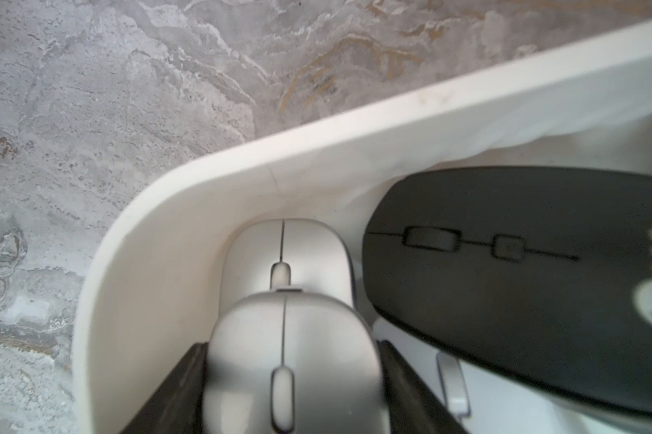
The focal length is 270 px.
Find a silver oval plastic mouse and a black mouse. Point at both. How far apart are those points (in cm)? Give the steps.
Silver oval plastic mouse: at (294, 364), depth ≈ 7.3 cm
Black mouse: at (525, 265), depth ≈ 7.2 cm
Difference across the image ≈ 6.6 cm
Depth difference = 7.3 − 7.2 = 0.1 cm
Total distance = √(difference across the image² + depth difference²) = √(6.6² + 0.1²) = 6.6 cm
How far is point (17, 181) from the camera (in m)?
0.163
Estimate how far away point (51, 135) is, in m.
0.157
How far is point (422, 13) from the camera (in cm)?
11.3
